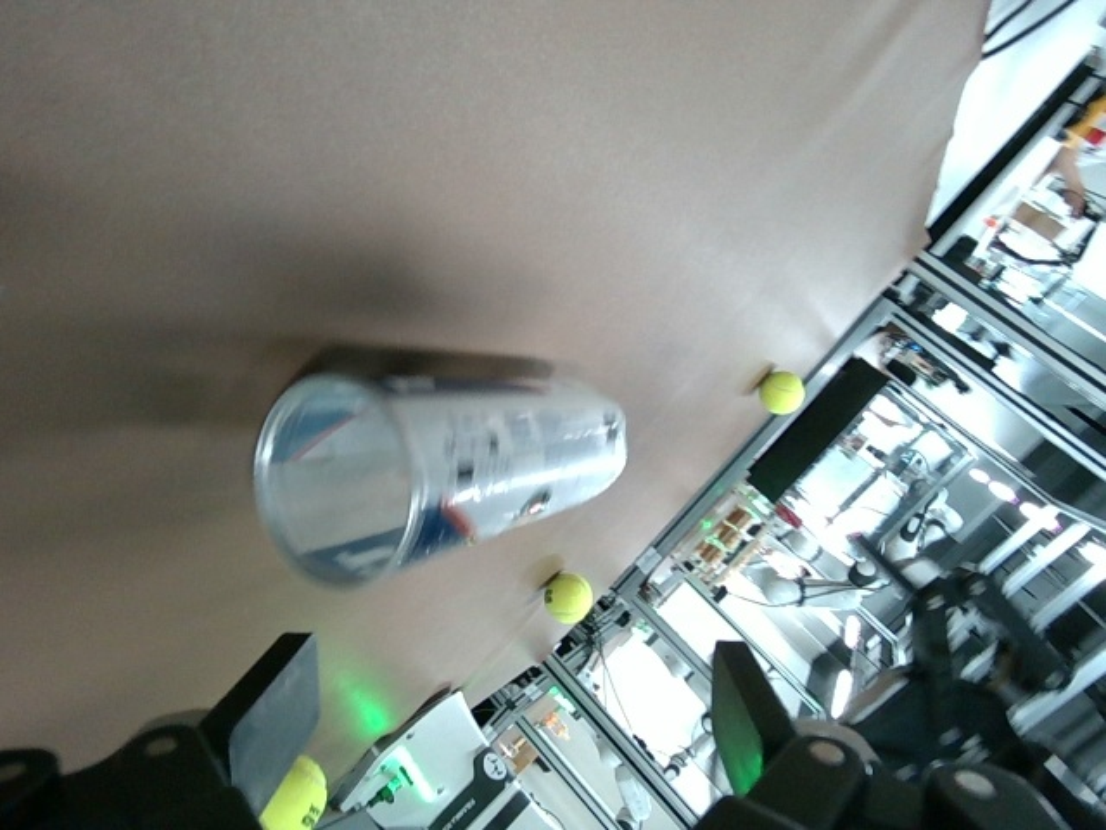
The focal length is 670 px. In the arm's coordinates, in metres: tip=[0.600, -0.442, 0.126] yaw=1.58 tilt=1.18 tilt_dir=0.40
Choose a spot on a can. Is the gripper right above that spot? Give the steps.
Can: at (382, 474)
Going straight down, the gripper lands at: (231, 348)
Gap right in the picture: about 0.012 m
Gap up in the picture: about -0.043 m
Picture right, in the arm's axes = (cos(yaw), sin(yaw)) = (cos(1.58), sin(1.58)) = (-0.009, 1.000)
Picture up, in the arm's axes = (-sin(yaw), cos(yaw)) = (-1.000, -0.009)
Move = gap right * picture right + gap up * picture up = 0.012 * (-0.009, 1.000) + (-0.043) * (-1.000, -0.009) = (0.043, 0.012) m
New position = tip + move = (0.600, -0.442) + (0.043, 0.012) = (0.643, -0.430) m
Distance to move = sqrt(0.043^2 + 0.012^2) = 0.045 m
Lined up (within 0.02 m)? 0.045 >= 0.02, so no
